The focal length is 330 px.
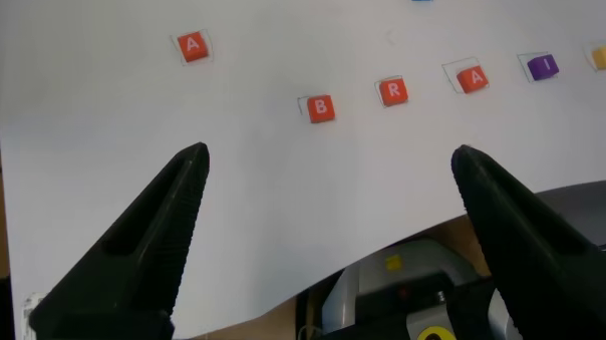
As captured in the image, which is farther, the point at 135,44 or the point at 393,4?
the point at 393,4

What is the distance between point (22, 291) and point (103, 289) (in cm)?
40.0

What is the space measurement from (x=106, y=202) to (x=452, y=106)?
461 millimetres

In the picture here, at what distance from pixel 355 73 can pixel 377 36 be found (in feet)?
0.226

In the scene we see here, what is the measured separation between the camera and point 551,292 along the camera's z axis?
74mm

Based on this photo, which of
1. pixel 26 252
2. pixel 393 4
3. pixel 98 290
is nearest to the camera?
pixel 98 290

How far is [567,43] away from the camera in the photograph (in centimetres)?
49.1

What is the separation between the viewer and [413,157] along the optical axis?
42.6 centimetres

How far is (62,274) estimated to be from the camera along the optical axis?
35.8 cm

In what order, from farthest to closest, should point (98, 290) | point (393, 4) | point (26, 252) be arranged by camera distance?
1. point (393, 4)
2. point (26, 252)
3. point (98, 290)

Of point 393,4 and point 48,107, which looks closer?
point 48,107

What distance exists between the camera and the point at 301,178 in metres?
0.406

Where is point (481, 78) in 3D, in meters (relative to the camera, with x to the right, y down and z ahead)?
(0.247, -0.126, 0.444)

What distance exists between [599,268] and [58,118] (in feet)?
1.620

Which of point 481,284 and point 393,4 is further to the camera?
point 393,4

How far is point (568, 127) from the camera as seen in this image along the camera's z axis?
0.460 meters

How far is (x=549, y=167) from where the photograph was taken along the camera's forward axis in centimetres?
44.3

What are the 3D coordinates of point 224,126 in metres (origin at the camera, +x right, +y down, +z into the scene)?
(-0.100, -0.055, 0.410)

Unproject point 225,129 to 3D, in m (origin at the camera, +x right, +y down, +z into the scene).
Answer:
(-0.098, -0.051, 0.409)

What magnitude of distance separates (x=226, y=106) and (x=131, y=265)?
0.362 metres

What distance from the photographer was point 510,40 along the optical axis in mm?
480

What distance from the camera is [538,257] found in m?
0.079

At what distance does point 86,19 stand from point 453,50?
0.509m
